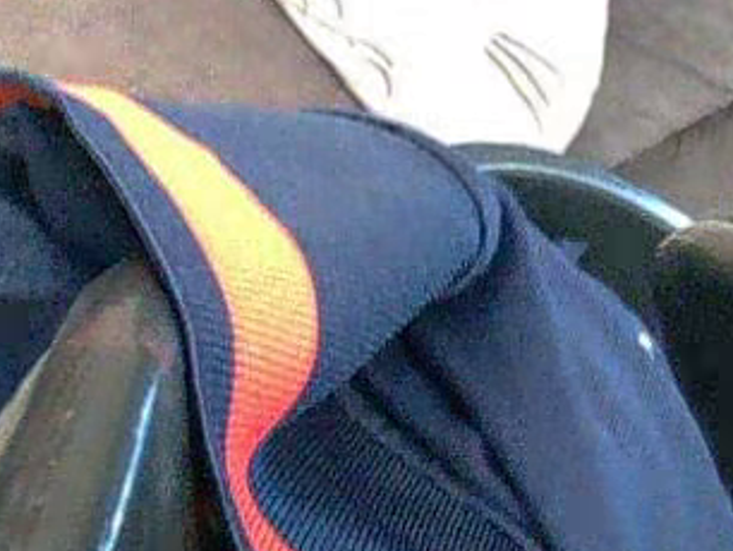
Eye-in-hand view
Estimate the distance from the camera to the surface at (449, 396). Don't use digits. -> one hundred twenty-eight millimetres
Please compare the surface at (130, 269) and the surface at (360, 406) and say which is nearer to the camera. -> the surface at (130, 269)
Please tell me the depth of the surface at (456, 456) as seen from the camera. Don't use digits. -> one hundred twenty-three millimetres
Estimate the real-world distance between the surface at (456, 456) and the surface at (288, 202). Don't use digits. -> forty-three millimetres
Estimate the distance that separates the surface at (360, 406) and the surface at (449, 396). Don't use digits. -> fourteen millimetres
